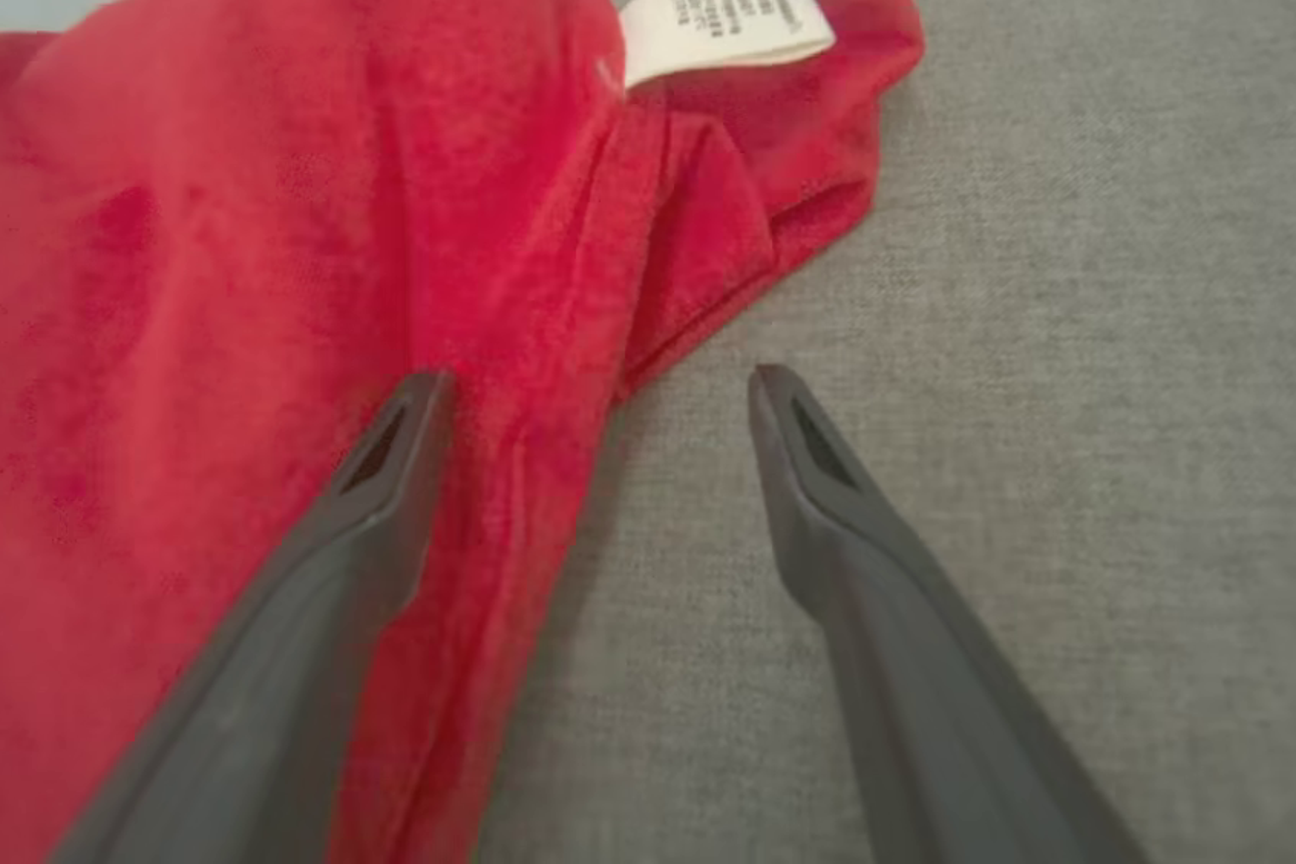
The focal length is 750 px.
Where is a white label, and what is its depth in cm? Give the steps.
Position in the image: (728, 22)
Edges: (622, 38), (820, 7)
Span in pixels = sqrt((820 - 622)^2 + (38 - 7)^2) = 200 px
Actual span ≈ 3.3 cm
Distance from the camera = focal length * actual span / span in pixels = 750 * 3.3 / 200 = 12.4 cm
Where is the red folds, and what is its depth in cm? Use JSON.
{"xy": [183, 267], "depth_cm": 10.5}
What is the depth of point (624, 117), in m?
0.117
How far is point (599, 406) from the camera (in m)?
0.114
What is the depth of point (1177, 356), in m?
0.112
